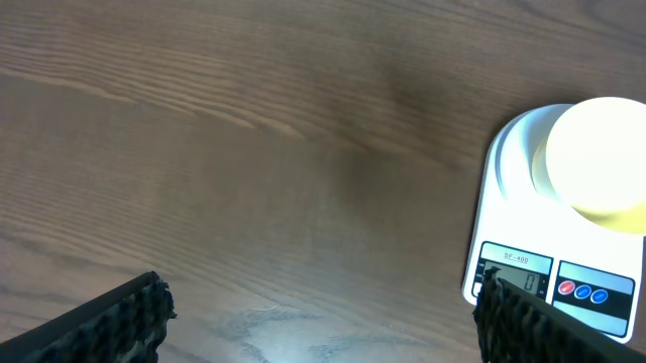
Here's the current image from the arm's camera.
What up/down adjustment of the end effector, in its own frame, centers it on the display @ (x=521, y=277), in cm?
14.8 cm down
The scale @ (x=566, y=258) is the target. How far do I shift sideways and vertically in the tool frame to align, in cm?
23.0 cm to the right, 13.0 cm down
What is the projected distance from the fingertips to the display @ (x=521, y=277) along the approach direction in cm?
16.9 cm
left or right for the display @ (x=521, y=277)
right
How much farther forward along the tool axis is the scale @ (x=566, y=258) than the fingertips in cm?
17.6 cm
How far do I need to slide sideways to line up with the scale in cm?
23.0 cm to the right
